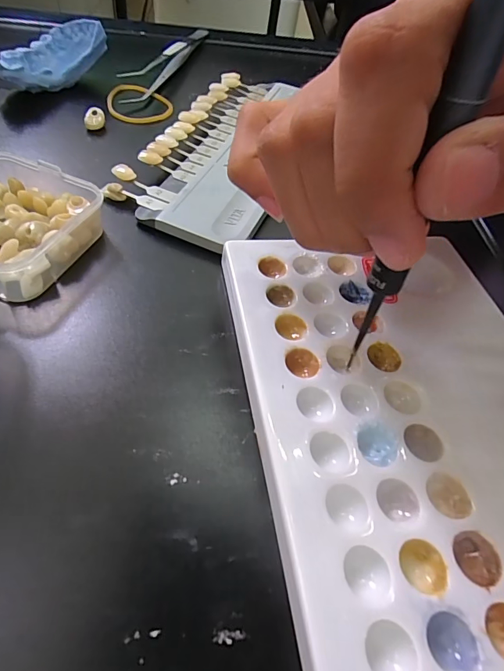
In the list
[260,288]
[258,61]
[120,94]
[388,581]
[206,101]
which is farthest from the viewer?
[258,61]

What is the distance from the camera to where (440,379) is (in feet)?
0.422

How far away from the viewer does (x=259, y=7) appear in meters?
0.361

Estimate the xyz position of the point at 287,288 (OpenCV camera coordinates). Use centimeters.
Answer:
(1.2, -1.7, 14.2)

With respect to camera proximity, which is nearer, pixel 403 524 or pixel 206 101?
pixel 403 524

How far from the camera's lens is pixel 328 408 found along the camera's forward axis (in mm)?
118

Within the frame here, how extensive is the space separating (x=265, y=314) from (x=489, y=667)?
3.79 inches

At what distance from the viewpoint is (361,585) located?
0.093m

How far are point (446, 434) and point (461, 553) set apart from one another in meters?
0.029

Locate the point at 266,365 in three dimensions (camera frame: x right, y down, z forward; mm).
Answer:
(4, 9, 121)

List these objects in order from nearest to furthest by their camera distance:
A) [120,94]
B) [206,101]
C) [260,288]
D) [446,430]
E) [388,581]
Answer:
[388,581]
[446,430]
[260,288]
[206,101]
[120,94]

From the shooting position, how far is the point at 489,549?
10.1cm

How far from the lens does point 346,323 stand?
13.7 cm

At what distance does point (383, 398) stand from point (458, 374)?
2.8 centimetres

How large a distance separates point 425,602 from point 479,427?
0.164 ft

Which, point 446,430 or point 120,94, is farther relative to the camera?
point 120,94

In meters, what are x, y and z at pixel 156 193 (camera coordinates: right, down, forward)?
(-0.043, -0.064, 0.174)

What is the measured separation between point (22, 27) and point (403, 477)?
39.7 centimetres

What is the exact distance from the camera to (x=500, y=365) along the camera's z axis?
0.445ft

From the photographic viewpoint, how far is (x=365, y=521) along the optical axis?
0.100 meters

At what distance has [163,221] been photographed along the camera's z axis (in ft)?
0.528
